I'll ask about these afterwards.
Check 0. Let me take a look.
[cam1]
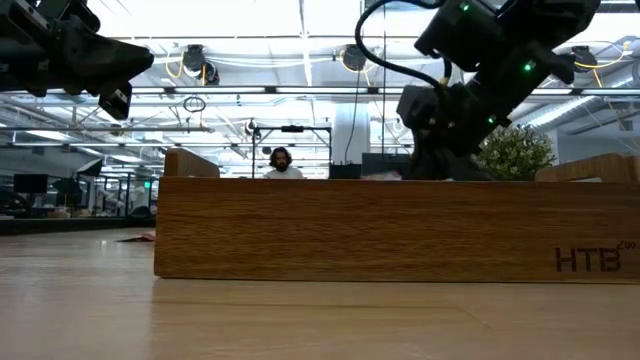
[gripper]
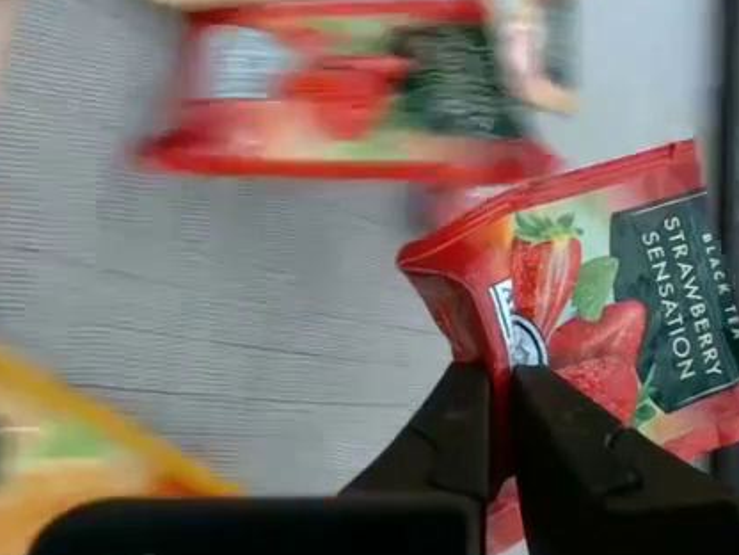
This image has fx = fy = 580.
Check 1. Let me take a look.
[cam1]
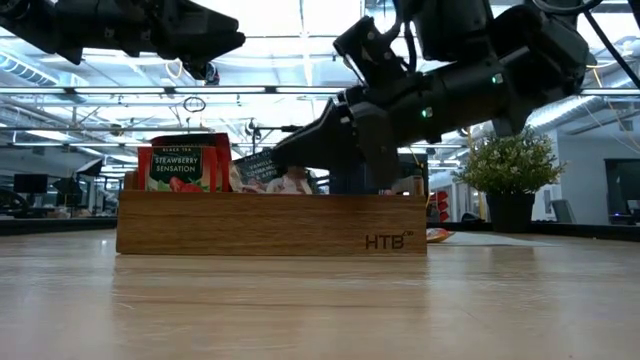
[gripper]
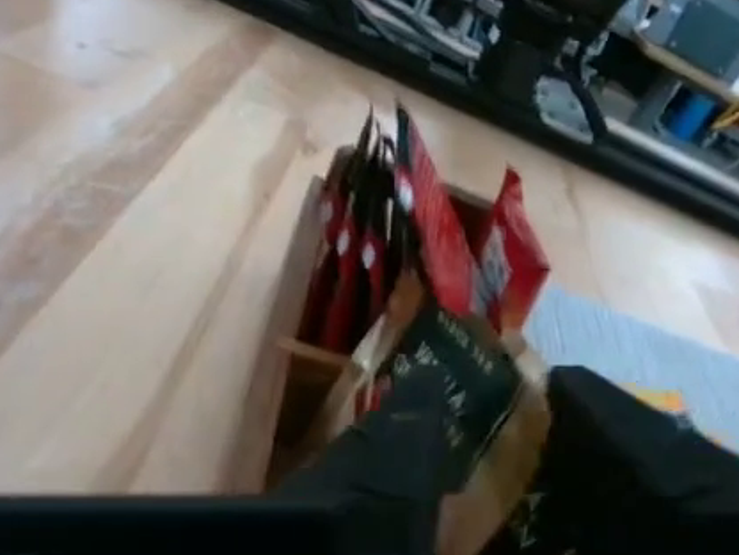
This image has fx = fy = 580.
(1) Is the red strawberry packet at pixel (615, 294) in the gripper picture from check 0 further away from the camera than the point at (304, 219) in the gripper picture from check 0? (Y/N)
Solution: N
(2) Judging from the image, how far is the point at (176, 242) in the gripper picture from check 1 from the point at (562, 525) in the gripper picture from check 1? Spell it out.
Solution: eighteen centimetres
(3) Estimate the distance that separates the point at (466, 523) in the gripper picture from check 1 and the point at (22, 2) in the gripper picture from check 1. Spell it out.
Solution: thirty-five centimetres
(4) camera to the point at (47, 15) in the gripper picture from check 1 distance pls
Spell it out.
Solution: thirty-two centimetres
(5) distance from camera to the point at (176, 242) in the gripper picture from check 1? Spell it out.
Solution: twenty-three centimetres
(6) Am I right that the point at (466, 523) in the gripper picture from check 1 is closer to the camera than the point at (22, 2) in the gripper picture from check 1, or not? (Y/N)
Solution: Y
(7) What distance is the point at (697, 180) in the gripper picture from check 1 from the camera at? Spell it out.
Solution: fifty-two centimetres
